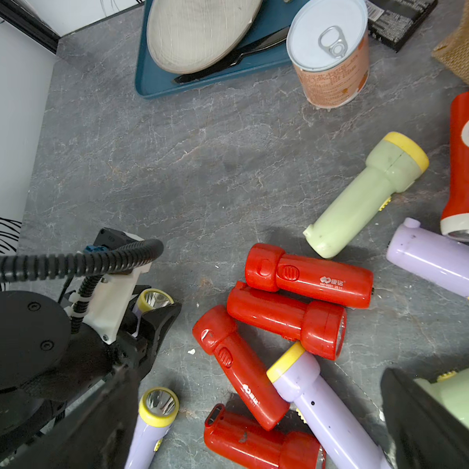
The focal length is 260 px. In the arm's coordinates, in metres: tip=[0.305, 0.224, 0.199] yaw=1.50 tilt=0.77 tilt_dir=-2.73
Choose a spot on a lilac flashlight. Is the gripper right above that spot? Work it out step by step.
Lilac flashlight: pixel (353, 451)
Spot straight below the gripper: (332, 330)
Error right in the picture: about 0.011 m
Error up in the picture: about -0.089 m
Picture right, in the arm's axes = (cos(yaw), sin(yaw)) = (cos(1.50), sin(1.50)) = (0.071, 0.997)
Picture up, in the arm's axes = (-sin(yaw), cos(yaw)) = (-0.997, 0.071)
Move = error right * picture right + error up * picture up = 0.011 * (0.071, 0.997) + (-0.089) * (-0.997, 0.071) = (0.090, 0.005) m
Goal = tip + move = (0.305, 0.224) + (0.090, 0.005) = (0.395, 0.229) m
Distance to move = sqrt(0.090^2 + 0.005^2) = 0.090 m
Lined up (within 0.02 m)? 0.090 >= 0.02, so no
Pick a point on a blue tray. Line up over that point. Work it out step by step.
Blue tray: pixel (275, 15)
Spot straight below the gripper: (332, 330)
Error right in the picture: about -0.059 m
Error up in the picture: about 0.358 m
Picture right, in the arm's axes = (cos(yaw), sin(yaw)) = (cos(1.50), sin(1.50)) = (0.071, 0.997)
Picture up, in the arm's axes = (-sin(yaw), cos(yaw)) = (-0.997, 0.071)
Move = error right * picture right + error up * picture up = -0.059 * (0.071, 0.997) + 0.358 * (-0.997, 0.071) = (-0.361, -0.033) m
Goal = tip + move = (0.305, 0.224) + (-0.361, -0.033) = (-0.056, 0.191) m
Distance to move = sqrt((-0.361)^2 + (-0.033)^2) = 0.363 m
Lined up to begin with (within 0.02 m)? 0.363 >= 0.02, so no
